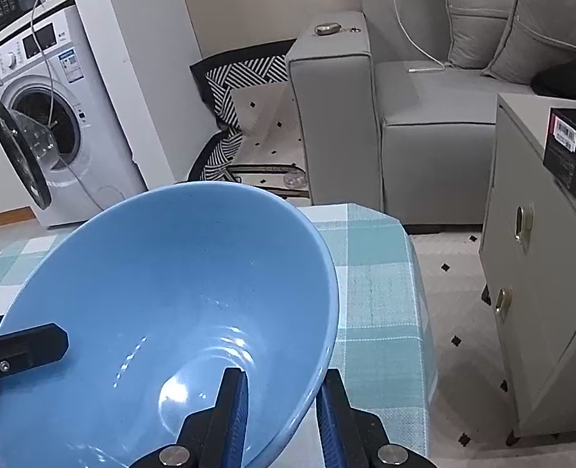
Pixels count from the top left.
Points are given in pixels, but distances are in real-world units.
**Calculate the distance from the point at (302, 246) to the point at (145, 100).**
47.4 in

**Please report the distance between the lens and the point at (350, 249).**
15.8 in

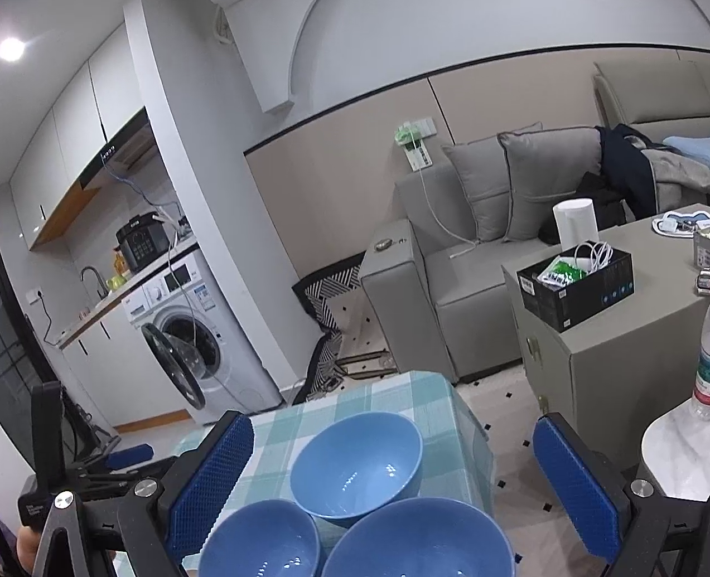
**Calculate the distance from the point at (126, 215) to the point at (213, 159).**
43.8 in

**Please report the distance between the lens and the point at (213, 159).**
56.3 in

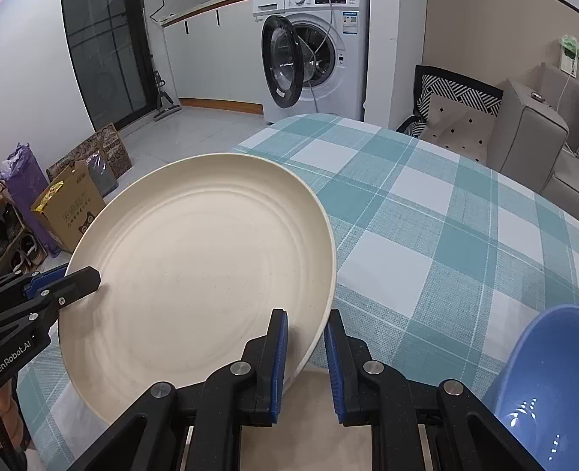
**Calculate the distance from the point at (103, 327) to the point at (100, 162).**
57.1 in

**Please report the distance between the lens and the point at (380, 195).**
11.9 in

